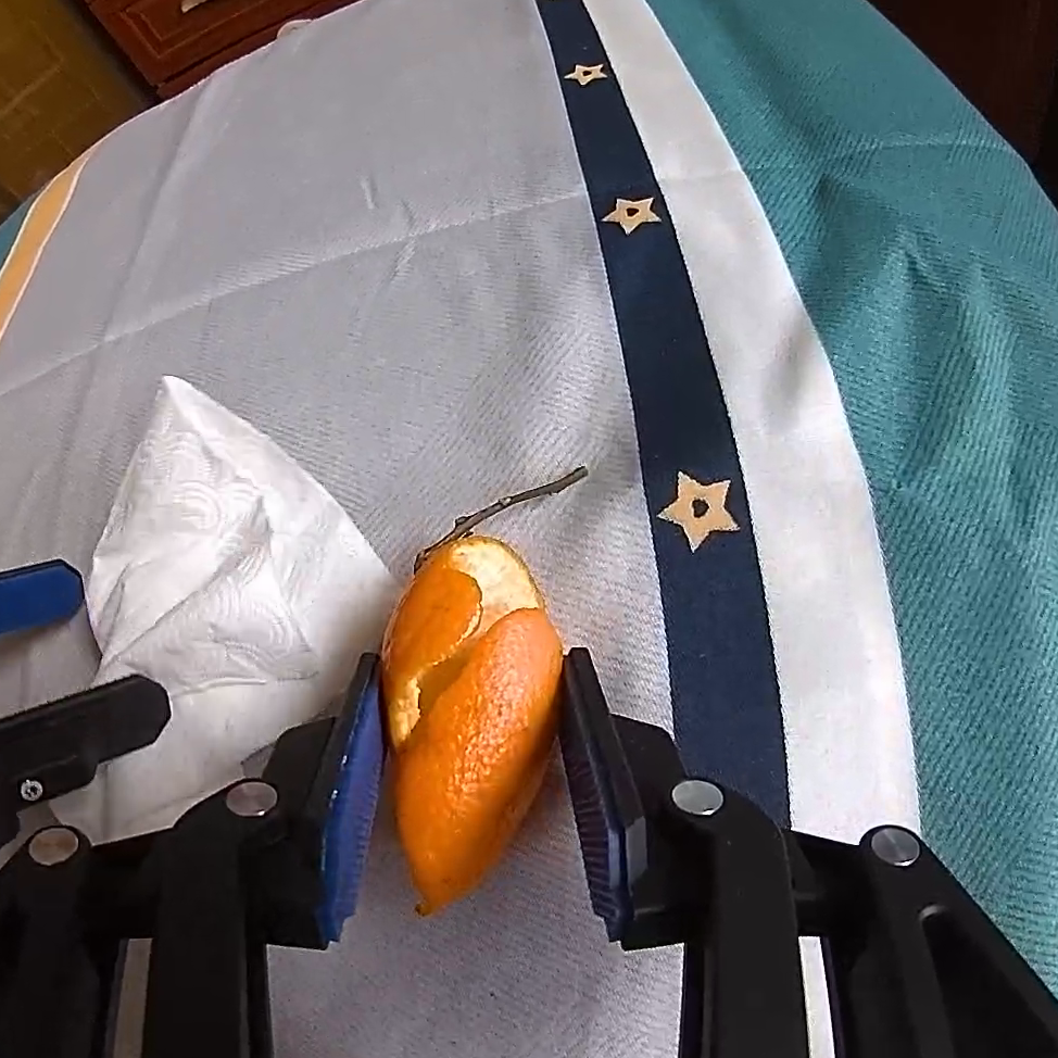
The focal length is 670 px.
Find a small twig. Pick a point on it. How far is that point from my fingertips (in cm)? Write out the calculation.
Where the fingertips would meet: at (484, 695), depth ≈ 12.9 cm
Small twig: at (500, 507), depth ≈ 14.9 cm
Ahead = object depth - fingertip depth = 14.9 - 12.9 = 2.0 cm
Right of the fingertips ≈ 0.4 cm
Down from the fingertips ≈ -3.7 cm
Distance = sqrt(ahead^2 + right^2 + down^2) = sqrt(2.0^2 + 0.4^2 + (-3.7)^2) = 4.2 cm
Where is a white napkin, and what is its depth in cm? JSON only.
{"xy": [235, 586], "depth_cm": 13.6}
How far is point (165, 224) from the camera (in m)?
0.262
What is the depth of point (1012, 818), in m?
0.086
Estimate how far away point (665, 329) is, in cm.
15.3
